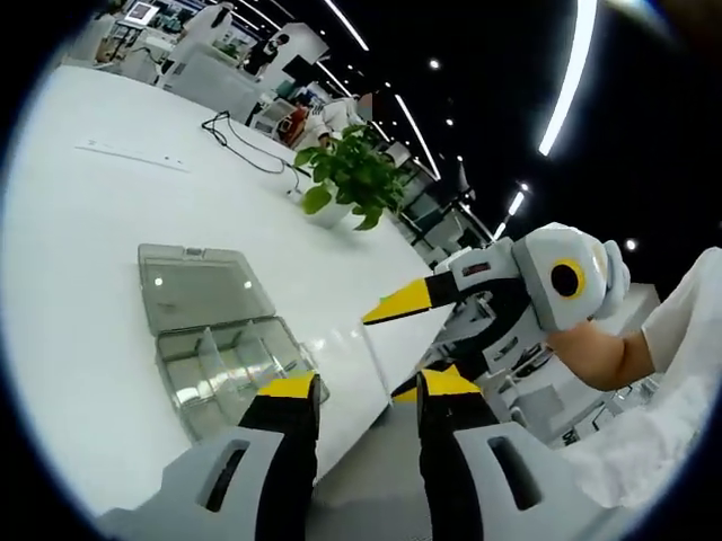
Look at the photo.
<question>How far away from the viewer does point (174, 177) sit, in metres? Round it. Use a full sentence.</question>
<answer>Measured from the camera, point (174, 177) is 0.32 m away.</answer>
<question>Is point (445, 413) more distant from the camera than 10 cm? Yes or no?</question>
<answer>No</answer>
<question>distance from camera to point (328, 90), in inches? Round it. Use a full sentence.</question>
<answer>The distance from the camera to point (328, 90) is 166 in.</answer>
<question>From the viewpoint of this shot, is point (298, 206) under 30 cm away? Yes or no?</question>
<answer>No</answer>
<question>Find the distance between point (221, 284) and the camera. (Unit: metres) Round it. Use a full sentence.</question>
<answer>Point (221, 284) is at a depth of 0.26 m.</answer>
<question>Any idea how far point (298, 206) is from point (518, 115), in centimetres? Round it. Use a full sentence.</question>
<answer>Point (298, 206) and point (518, 115) are 340 cm apart.</answer>
